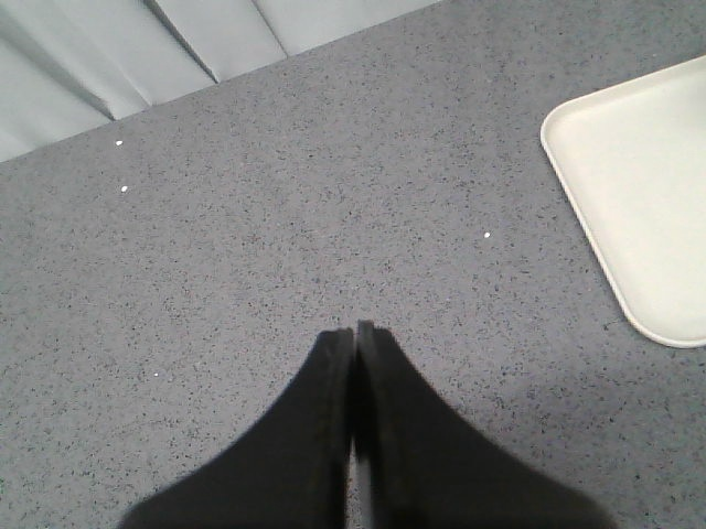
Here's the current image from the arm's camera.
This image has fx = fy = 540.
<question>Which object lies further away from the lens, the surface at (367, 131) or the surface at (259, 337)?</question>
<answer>Of the surface at (367, 131) and the surface at (259, 337), the one with the larger depth is the surface at (367, 131).</answer>
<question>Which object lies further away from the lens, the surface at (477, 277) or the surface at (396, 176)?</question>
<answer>Of the surface at (477, 277) and the surface at (396, 176), the one with the larger depth is the surface at (396, 176).</answer>
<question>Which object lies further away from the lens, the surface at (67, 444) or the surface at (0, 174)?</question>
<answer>Of the surface at (67, 444) and the surface at (0, 174), the one with the larger depth is the surface at (0, 174).</answer>
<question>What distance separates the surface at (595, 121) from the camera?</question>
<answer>Seen from the camera, the surface at (595, 121) lies at a depth of 44.7 centimetres.</answer>
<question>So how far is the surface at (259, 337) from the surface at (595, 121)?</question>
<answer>The Euclidean distance from the surface at (259, 337) to the surface at (595, 121) measures 32.8 centimetres.</answer>
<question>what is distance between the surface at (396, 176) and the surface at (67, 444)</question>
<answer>Taking depth into account, the surface at (396, 176) and the surface at (67, 444) are 35.9 centimetres apart.</answer>
